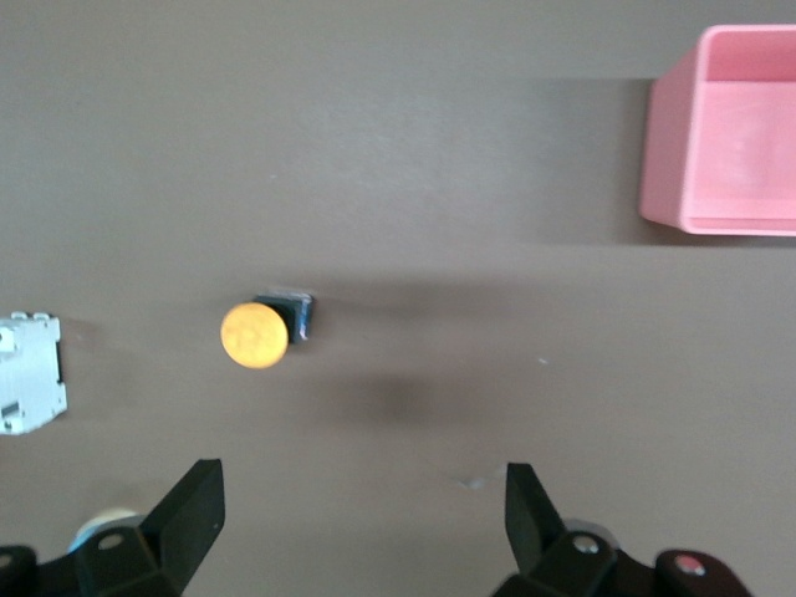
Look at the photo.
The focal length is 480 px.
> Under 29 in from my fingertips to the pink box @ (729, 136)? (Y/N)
Y
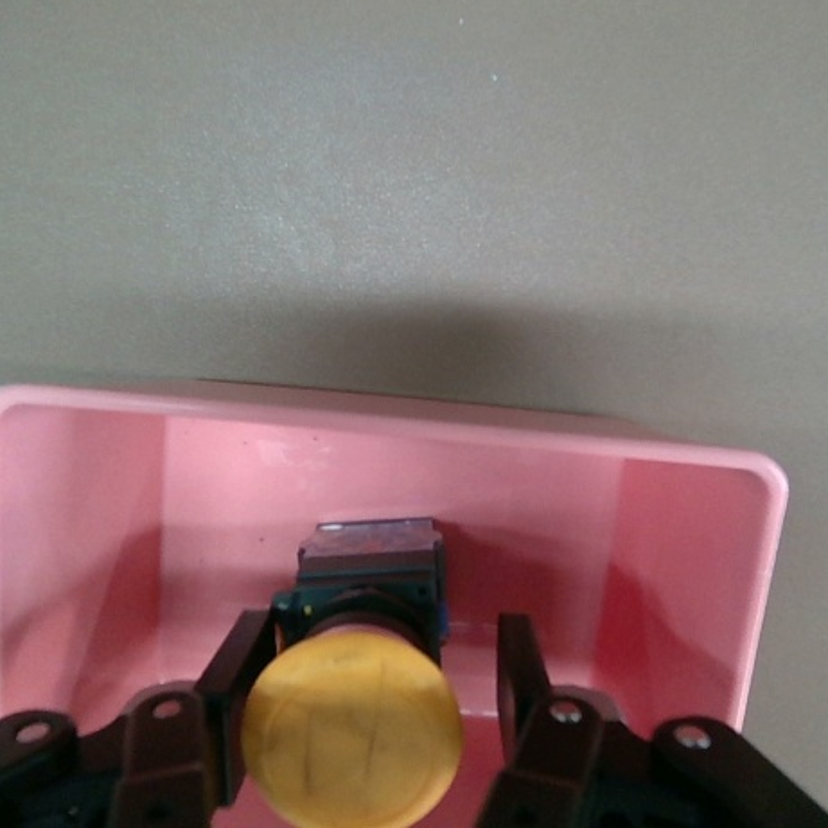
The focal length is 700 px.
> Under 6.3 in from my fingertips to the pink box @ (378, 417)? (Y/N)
Y
